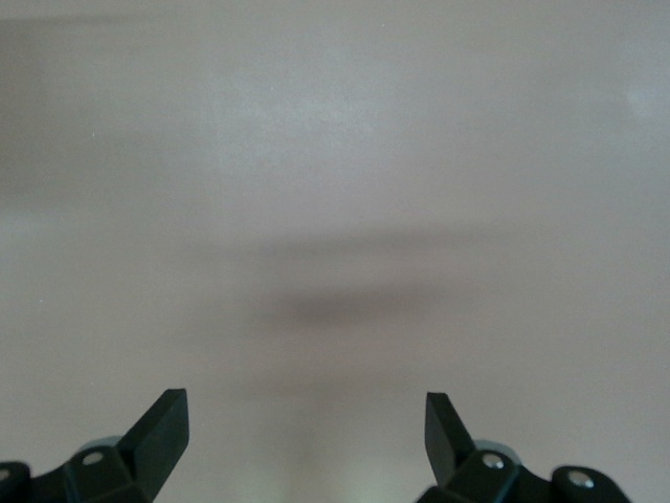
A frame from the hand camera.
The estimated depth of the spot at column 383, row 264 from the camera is 56.5 centimeters.
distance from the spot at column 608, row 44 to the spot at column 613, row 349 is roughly 42.4 centimeters
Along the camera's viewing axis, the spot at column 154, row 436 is 12.1 centimeters out.
